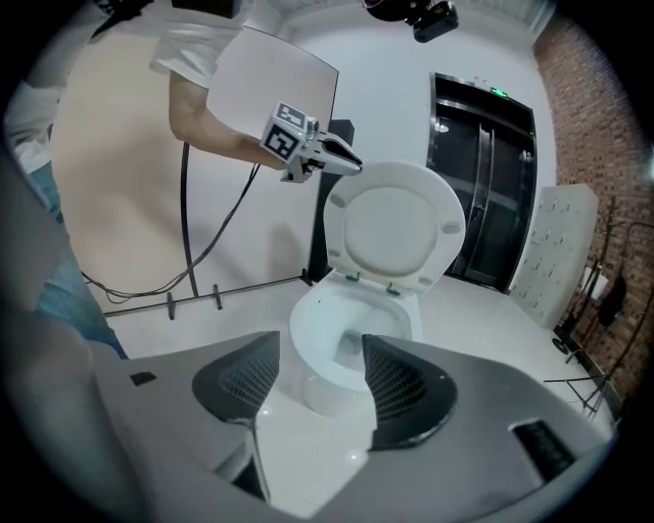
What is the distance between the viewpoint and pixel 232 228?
2.738 feet

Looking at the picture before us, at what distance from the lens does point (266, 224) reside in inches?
37.93

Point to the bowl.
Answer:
(327, 337)

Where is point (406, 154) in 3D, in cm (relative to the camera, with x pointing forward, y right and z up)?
(182.8, 123.2, 152.4)

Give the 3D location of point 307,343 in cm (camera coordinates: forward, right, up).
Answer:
(28.0, -2.9, -16.7)

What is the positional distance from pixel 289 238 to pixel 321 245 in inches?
10.27

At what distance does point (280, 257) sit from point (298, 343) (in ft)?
2.970

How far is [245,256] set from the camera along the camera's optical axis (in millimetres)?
952

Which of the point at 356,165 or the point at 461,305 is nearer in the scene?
the point at 356,165

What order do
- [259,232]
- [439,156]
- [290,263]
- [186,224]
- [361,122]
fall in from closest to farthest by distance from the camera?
[186,224], [259,232], [290,263], [439,156], [361,122]

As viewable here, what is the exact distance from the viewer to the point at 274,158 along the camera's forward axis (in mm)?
279

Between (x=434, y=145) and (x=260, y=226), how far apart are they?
257.2cm

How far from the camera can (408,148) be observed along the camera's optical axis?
178.7 centimetres

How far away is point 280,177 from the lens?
902 millimetres

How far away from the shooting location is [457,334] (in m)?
0.846

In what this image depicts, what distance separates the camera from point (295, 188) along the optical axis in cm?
99.9

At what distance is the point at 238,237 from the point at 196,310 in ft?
1.693

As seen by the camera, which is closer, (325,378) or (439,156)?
(325,378)
